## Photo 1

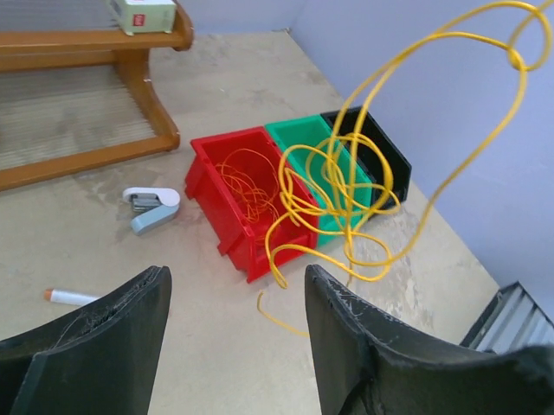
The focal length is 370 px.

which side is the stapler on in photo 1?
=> left
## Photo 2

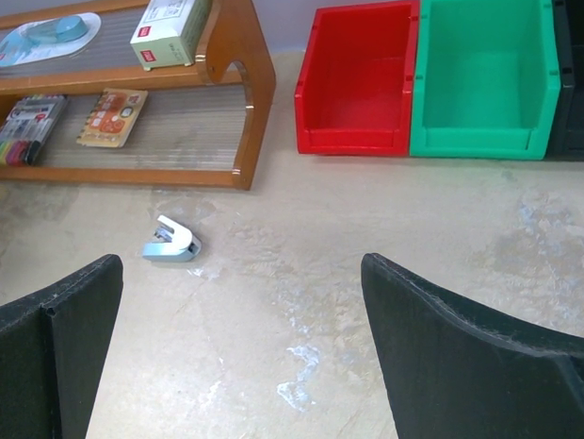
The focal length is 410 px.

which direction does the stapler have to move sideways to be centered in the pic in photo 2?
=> right
